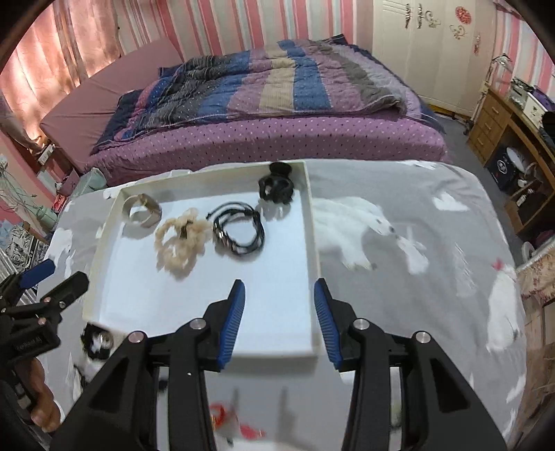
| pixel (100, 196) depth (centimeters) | 36 |
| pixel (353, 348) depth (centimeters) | 7 |
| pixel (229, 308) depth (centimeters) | 9 |
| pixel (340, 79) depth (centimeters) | 96 |
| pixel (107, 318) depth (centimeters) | 22 |
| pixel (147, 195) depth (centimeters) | 29 |
